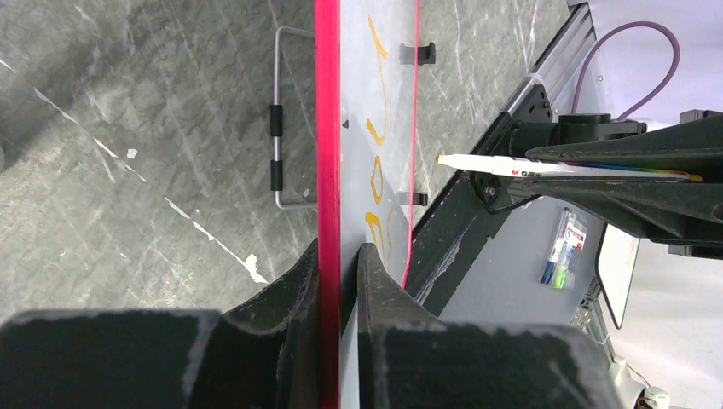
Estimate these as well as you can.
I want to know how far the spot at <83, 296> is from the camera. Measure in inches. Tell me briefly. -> Roughly 10 in from the viewpoint.
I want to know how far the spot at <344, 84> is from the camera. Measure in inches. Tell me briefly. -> Roughly 4 in from the viewpoint.
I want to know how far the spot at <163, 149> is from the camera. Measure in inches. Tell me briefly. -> Roughly 11 in from the viewpoint.
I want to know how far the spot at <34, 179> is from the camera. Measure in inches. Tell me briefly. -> Roughly 9 in from the viewpoint.
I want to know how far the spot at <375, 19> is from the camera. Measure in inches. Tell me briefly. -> Roughly 6 in from the viewpoint.
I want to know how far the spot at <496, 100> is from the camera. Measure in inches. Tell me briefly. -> Roughly 20 in from the viewpoint.
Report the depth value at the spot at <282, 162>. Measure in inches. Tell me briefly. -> About 13 in from the camera.
